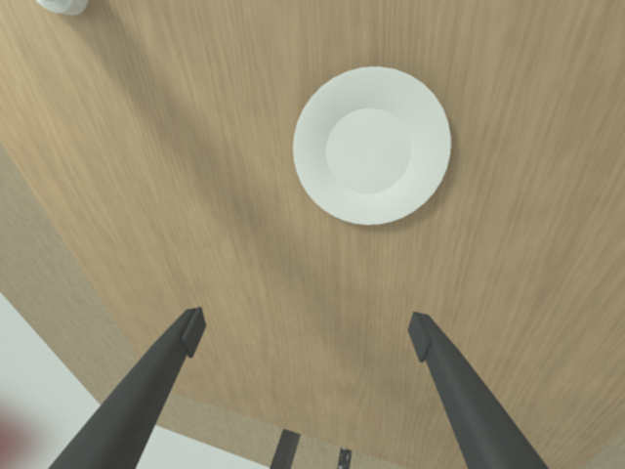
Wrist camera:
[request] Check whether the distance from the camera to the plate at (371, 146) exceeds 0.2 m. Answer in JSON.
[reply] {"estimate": true}
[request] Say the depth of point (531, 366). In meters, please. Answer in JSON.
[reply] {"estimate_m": 0.409}
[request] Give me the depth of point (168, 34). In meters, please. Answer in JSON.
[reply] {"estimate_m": 0.317}
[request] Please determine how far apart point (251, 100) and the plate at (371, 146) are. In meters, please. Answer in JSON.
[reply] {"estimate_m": 0.157}
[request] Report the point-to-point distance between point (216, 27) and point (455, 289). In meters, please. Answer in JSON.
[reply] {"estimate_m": 0.446}
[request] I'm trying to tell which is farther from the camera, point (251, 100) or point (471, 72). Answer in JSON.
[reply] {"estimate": "point (251, 100)"}
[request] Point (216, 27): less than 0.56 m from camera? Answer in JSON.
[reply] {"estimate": true}
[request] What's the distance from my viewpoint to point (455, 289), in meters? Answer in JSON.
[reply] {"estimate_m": 0.379}
